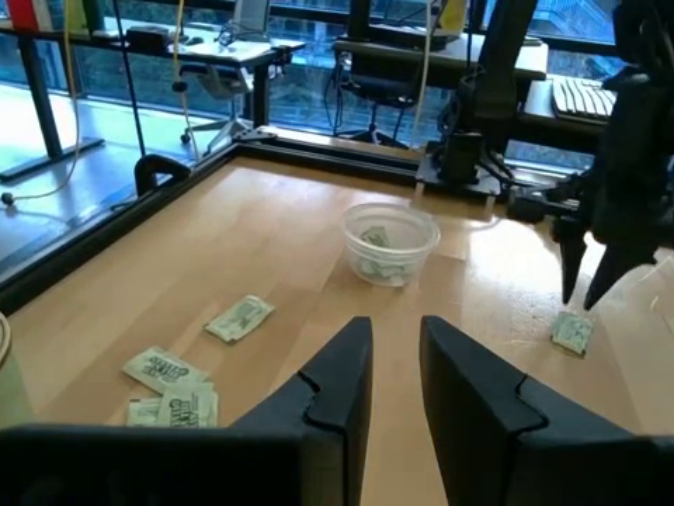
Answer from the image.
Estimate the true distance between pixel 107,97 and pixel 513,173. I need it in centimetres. Approximately 361.6 cm.
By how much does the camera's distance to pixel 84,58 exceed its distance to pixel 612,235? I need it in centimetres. Approximately 302.7 cm.
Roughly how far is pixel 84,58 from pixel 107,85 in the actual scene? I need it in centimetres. Approximately 23.4 cm.
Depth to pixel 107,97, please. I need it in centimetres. Approximately 351.4 cm.
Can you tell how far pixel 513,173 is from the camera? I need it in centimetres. Approximately 74.4 cm.
